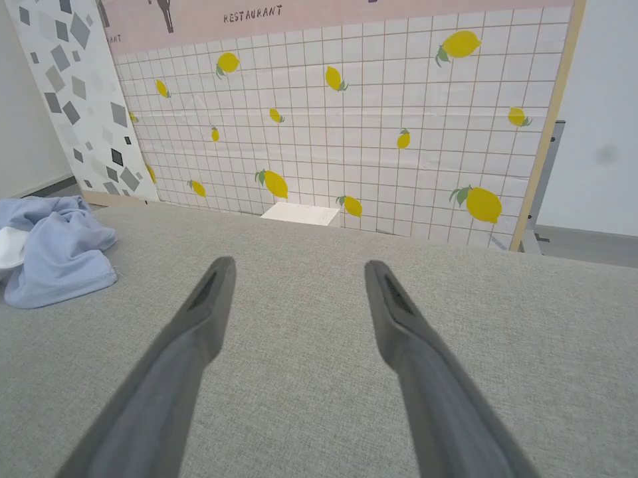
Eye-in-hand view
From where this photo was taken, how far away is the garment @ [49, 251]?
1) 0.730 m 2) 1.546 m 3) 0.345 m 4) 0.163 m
3

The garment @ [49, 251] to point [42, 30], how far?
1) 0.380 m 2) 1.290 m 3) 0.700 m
2

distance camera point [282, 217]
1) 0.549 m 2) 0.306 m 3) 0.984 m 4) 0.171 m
3

